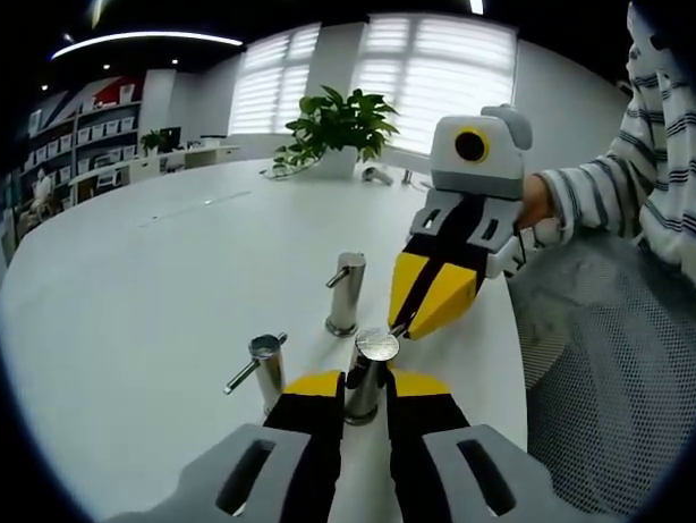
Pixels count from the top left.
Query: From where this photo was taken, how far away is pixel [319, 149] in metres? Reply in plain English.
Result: Its depth is about 0.769 metres.
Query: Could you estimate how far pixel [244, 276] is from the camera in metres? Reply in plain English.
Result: About 0.240 metres.
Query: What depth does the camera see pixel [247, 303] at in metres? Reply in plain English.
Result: I'd estimate 0.204 metres.
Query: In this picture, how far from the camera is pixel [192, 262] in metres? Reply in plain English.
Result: Looks like 0.245 metres.
